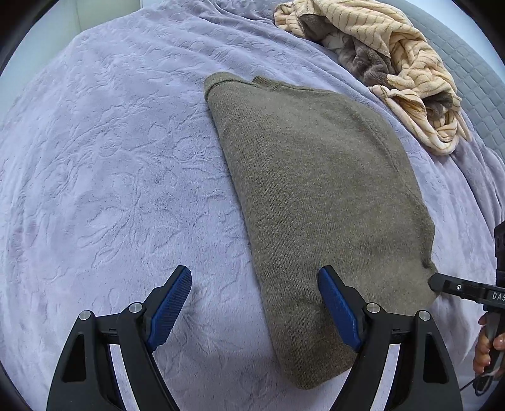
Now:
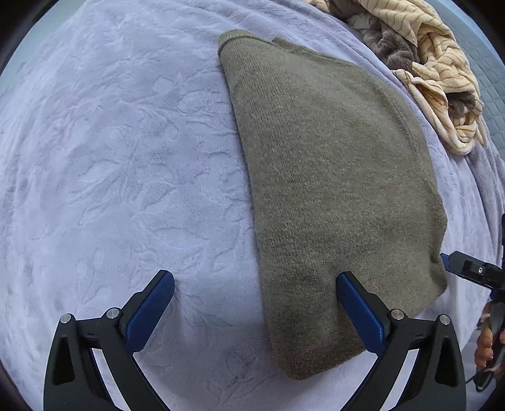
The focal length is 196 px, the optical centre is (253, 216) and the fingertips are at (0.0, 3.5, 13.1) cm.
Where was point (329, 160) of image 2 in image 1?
[312, 197]
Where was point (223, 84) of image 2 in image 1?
[212, 129]
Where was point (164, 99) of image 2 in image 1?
[160, 147]
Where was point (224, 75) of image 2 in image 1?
[213, 120]
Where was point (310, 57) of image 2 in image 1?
[289, 92]
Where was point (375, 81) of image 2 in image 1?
[351, 106]
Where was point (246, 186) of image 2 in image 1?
[242, 224]
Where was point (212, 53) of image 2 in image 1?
[199, 97]
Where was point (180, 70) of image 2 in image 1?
[171, 116]
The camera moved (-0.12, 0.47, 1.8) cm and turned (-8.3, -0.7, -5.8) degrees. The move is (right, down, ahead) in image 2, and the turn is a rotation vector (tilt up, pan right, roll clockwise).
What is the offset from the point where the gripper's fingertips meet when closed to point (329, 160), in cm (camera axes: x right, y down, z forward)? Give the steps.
Match in image 1: (312, 197)
Lens distortion: too large to triangulate
Estimated depth ≈ 10.8 cm
Right of the camera ≈ 4.6 cm
Down from the camera ≈ -3.3 cm
From the fingertips = (right, down, depth) - fingertips = (4.6, -3.3, 10.8) - (0.0, 3.5, 13.1) = (4.6, -6.8, -2.3) cm
Is that point where the fingertips would close? no
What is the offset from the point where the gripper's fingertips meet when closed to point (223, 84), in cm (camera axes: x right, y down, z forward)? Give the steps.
Match in image 1: (212, 129)
Lens distortion: too large to triangulate
Estimated depth ≈ 15.3 cm
Right of the camera ≈ -2.8 cm
Down from the camera ≈ -12.4 cm
From the fingertips = (right, down, depth) - fingertips = (-2.8, -12.4, 15.3) - (0.0, 3.5, 13.1) = (-2.8, -15.9, 2.2) cm
Is that point where the fingertips would close? no
